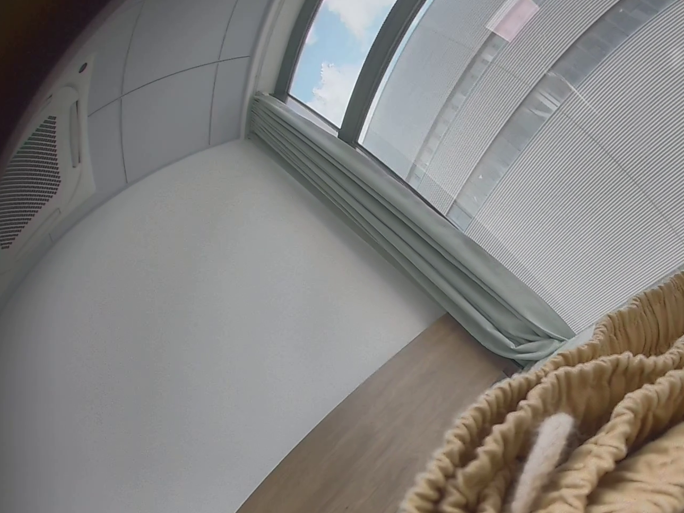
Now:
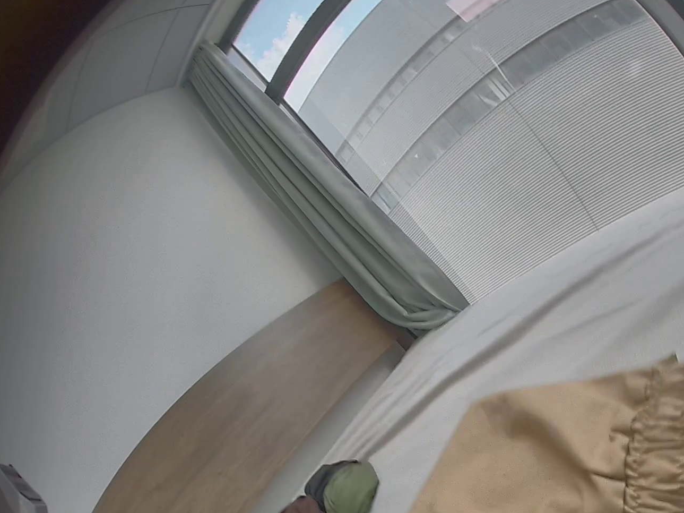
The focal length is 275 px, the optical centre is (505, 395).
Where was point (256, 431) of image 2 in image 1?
[381, 467]
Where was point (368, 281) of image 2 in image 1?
[474, 316]
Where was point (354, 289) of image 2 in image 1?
[459, 324]
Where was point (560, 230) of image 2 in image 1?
[663, 254]
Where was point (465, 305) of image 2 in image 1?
[571, 334]
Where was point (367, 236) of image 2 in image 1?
[469, 273]
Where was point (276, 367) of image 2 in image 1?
[395, 405]
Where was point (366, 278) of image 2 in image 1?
[472, 313]
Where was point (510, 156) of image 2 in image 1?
[605, 182]
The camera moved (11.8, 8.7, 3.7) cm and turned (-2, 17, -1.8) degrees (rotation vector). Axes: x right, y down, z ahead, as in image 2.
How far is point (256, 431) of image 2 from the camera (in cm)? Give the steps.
Same point in image 1: (381, 467)
Lens distortion: too large to triangulate
Depth by eye ≈ 68.1 cm
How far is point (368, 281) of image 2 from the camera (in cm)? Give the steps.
Same point in image 1: (474, 316)
Lens distortion: too large to triangulate
Depth by eye ≈ 104.9 cm
